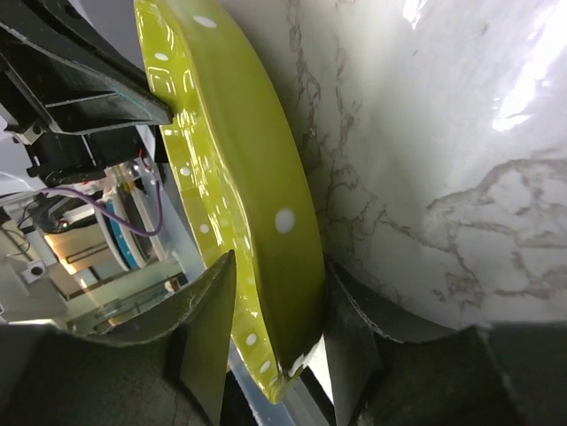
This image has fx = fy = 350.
* **depth of pixel (226, 132) (inches):** 4
* **camera proximity pixel (303, 389) vs pixel (139, 88):** pixel (139, 88)
* **depth at pixel (485, 258) (inches):** 3
* **pixel (420, 23) or pixel (315, 208) farther away:** pixel (315, 208)
* **pixel (326, 297) distance from viewpoint (inches):** 5
